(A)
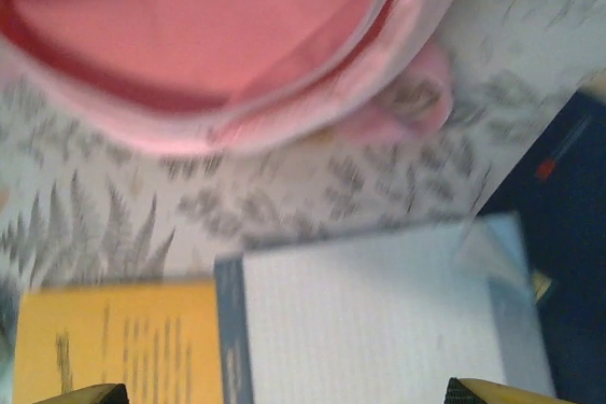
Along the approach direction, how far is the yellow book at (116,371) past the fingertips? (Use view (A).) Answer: 4.9 inches
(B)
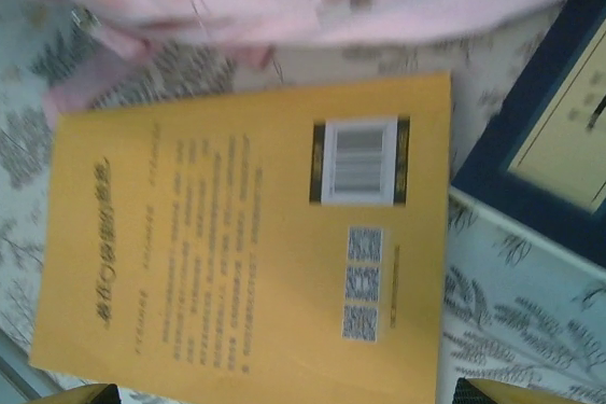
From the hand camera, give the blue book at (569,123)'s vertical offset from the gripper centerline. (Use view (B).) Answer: 1.9 inches up
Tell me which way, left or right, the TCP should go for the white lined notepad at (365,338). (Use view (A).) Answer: right
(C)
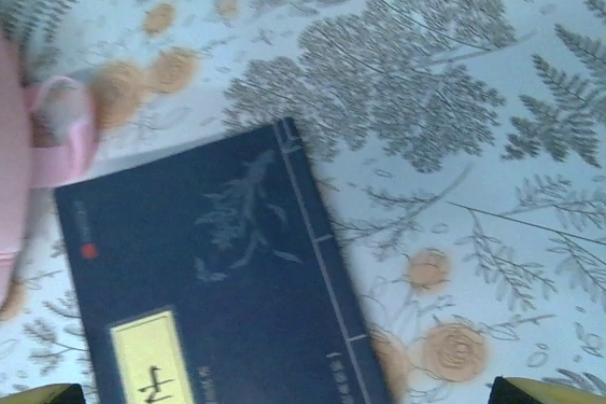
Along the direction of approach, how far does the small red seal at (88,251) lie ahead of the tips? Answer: 4.7 inches
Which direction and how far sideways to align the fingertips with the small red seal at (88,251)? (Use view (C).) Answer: 3.8 inches to the left
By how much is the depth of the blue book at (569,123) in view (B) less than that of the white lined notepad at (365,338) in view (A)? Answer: 2.1 inches
